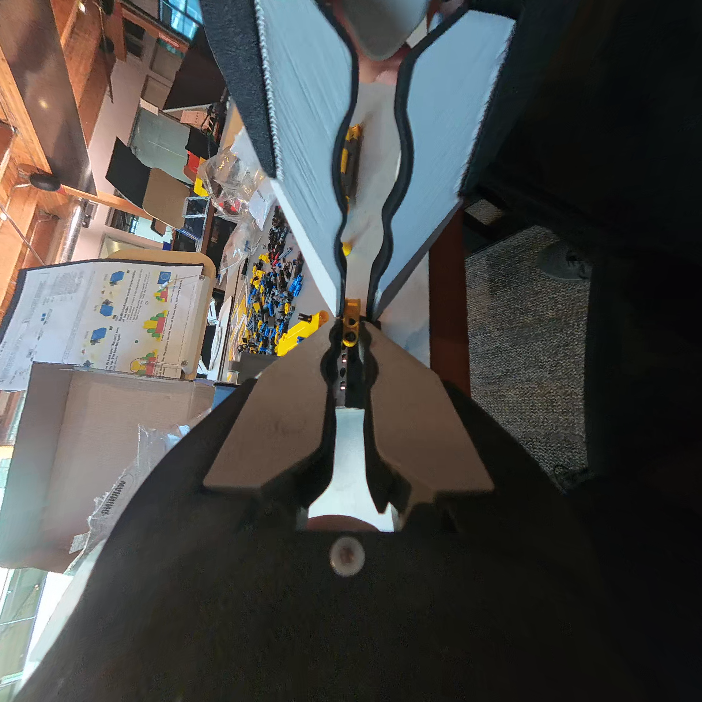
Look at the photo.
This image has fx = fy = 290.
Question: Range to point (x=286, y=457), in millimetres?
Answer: 70 mm

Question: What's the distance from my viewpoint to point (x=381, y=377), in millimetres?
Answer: 96 mm

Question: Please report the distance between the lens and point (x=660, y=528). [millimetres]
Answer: 157 mm

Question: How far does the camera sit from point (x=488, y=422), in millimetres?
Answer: 80 mm

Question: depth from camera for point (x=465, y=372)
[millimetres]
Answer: 160 mm

